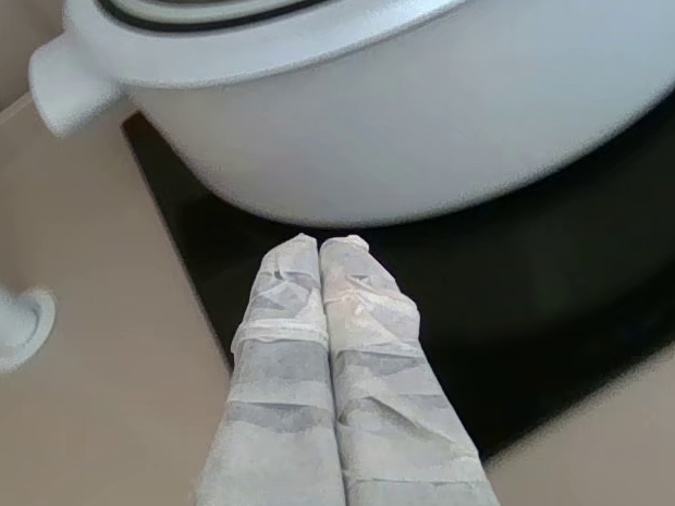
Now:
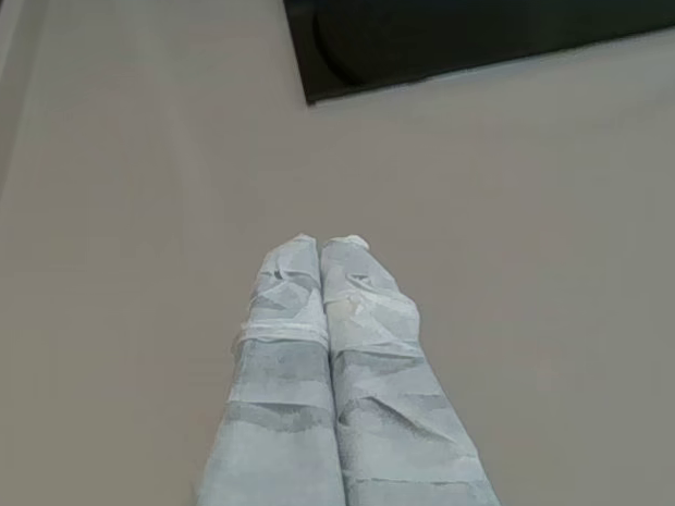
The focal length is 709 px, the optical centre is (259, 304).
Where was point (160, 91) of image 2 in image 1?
out of view
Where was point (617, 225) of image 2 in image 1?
out of view
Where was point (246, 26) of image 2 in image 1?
[192, 406]
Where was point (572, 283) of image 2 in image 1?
out of view
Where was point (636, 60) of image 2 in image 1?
out of view
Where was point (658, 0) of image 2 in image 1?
out of view
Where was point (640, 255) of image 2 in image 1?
out of view
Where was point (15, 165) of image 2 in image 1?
out of view
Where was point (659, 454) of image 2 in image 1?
out of view
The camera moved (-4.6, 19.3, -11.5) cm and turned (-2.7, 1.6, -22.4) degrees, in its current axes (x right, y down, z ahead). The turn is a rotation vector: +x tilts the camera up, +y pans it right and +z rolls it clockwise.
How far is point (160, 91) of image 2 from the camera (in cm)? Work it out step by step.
Match in image 1: out of view, so can't triangulate
Depth by eye ≈ 42.6 cm
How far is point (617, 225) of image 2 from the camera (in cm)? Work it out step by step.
Match in image 1: out of view, so can't triangulate
Depth by eye ≈ 30.0 cm
